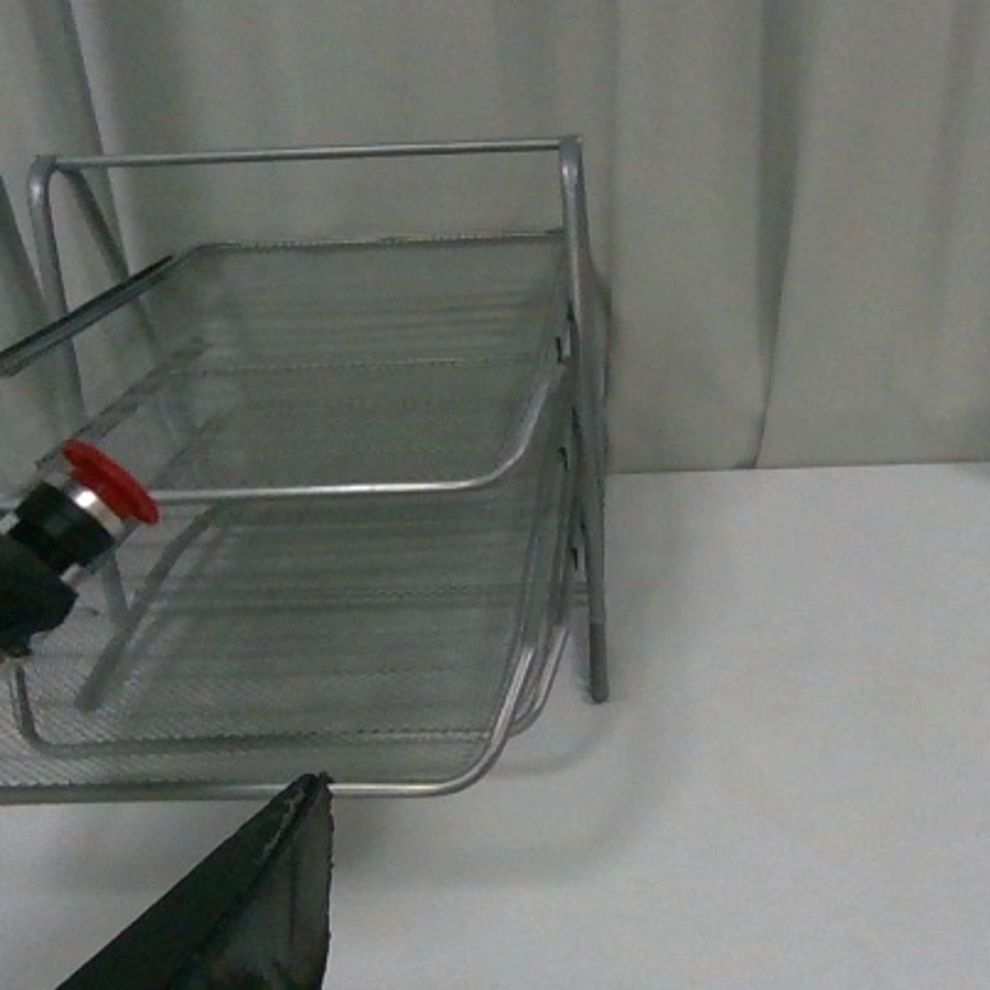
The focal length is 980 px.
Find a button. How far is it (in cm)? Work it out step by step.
Location: (109, 485)
Edge pixels: (65, 444), (157, 523)
Size in pixels = √((157 − 65)² + (523 − 444)²) = 121 px
Actual size ≈ 3.7 cm
Depth = focal length × actual size ÷ size in pixels = 980 × 3.7 ÷ 121 = 30.0 cm
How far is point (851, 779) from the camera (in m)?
0.481
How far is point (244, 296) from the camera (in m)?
0.657
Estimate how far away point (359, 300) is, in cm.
65.0
